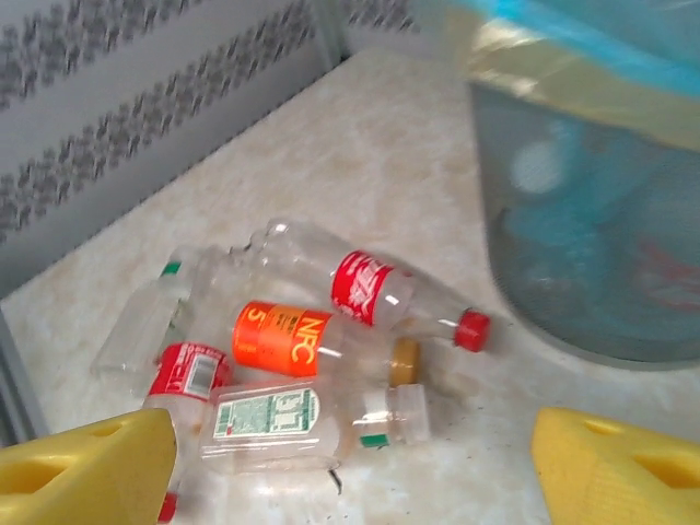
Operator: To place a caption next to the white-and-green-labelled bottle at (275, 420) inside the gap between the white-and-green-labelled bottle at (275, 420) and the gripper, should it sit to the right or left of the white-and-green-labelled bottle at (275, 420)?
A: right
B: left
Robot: A
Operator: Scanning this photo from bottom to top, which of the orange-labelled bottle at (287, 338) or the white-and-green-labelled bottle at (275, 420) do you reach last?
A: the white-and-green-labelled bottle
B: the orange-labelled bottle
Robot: B
